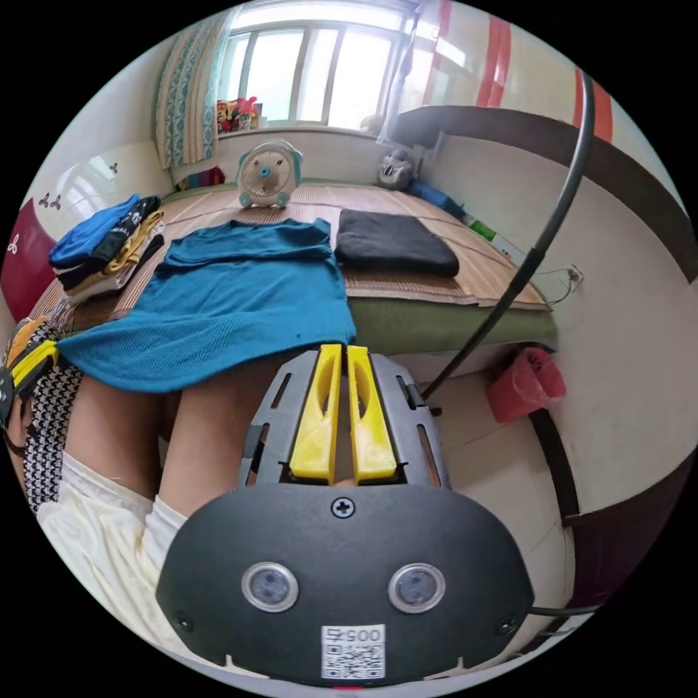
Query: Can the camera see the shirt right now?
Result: Yes
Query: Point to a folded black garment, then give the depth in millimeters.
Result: column 392, row 243, 527mm
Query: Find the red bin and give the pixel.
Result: column 524, row 384
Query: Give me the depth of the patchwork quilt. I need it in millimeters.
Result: No patchwork quilt in this image
